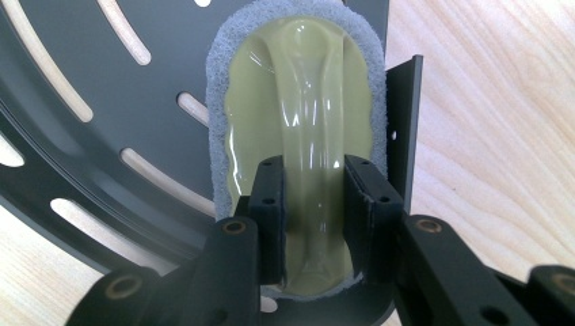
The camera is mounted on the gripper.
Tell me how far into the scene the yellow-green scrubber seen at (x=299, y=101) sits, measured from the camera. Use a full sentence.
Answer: Measured from the camera, the yellow-green scrubber seen at (x=299, y=101) is 9.1 cm away.
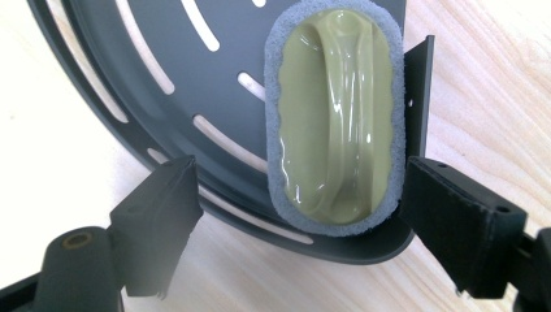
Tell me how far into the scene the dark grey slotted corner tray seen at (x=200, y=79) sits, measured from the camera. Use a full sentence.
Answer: Measured from the camera, the dark grey slotted corner tray seen at (x=200, y=79) is 18.3 cm away.
